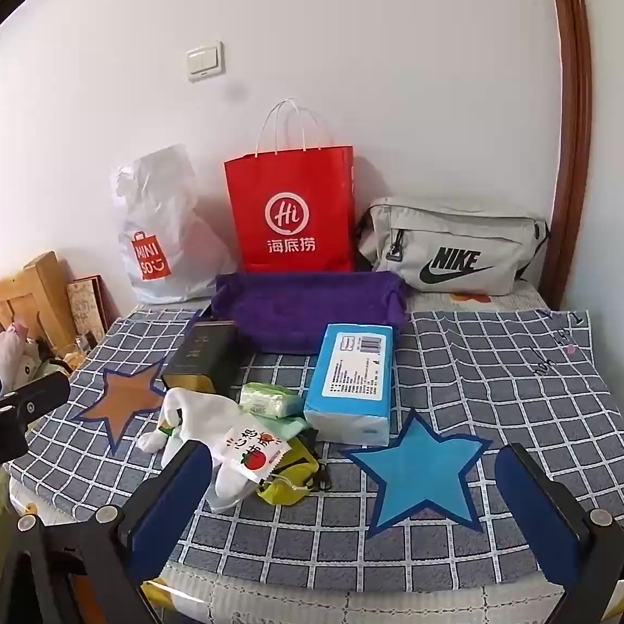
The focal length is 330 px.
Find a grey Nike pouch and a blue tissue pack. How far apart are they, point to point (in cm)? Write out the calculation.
Grey Nike pouch: at (444, 247), depth ≈ 58.6 cm
Blue tissue pack: at (348, 400), depth ≈ 34.7 cm
Difference in the image plane ≈ 29.9 cm
Depth difference = 58.6 - 34.7 = 23.9 cm
Straight-line distance = √(difference in the image plane² + depth difference²) = √(29.9² + 23.9²) = 38.3 cm
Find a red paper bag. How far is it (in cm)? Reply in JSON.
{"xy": [291, 200], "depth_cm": 56.8}
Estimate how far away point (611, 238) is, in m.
0.495
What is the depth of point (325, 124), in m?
0.577
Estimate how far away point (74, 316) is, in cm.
81.3
